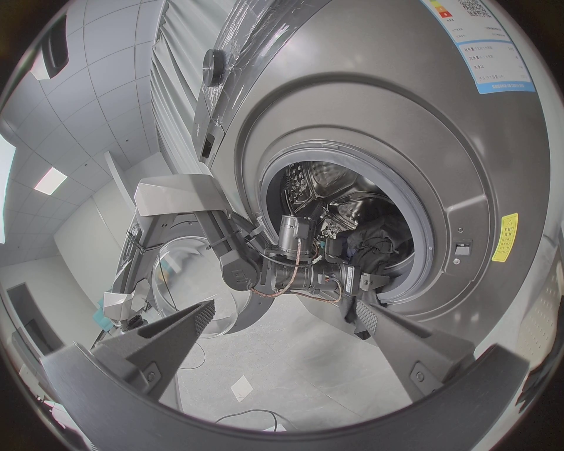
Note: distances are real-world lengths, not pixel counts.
Tell me how far it is between the spot at (306,179) and the spot at (378,134).
Answer:
Looks like 18 inches.
Compute the depth of the spot at (378,134) in camera coordinates.
Answer:
Its depth is about 4 inches.
quick q: the spot at (247,180) under 18 inches from the cam?
Answer:
Yes
